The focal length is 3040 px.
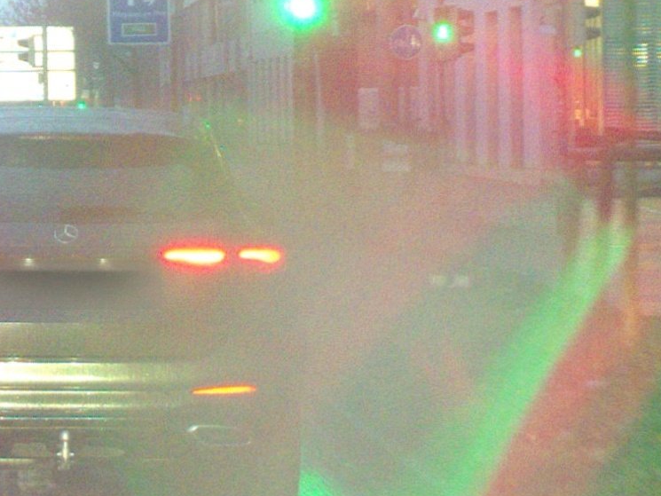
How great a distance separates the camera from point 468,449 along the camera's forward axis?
43.1 feet

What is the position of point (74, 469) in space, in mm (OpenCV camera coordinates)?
(-907, 780, 10733)

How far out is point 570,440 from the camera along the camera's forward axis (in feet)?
40.9

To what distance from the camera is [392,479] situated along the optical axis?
35.5ft

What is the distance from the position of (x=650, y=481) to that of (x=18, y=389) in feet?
7.42

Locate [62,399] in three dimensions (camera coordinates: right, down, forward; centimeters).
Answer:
(-94, 53, 1071)

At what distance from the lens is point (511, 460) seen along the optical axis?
12021mm

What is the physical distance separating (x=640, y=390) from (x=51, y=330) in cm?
433

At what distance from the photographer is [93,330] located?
10.7 metres

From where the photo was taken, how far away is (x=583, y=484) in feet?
37.5

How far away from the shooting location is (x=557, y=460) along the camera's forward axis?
11675 mm

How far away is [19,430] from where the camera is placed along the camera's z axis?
422 inches

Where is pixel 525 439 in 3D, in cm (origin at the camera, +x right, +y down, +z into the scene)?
(81, 80, 1285)

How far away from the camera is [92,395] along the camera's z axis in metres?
10.6
